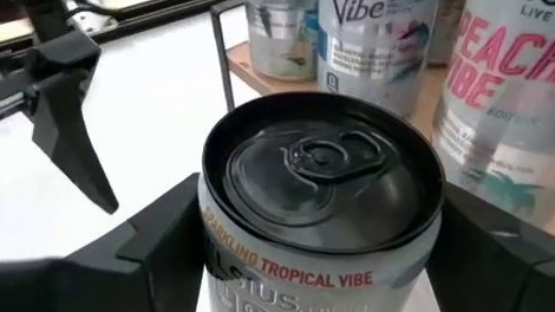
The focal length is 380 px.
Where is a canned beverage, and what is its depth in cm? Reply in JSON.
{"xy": [319, 192], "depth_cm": 8.4}
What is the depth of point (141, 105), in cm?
48.5
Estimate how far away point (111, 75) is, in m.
0.545
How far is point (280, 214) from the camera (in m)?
0.079
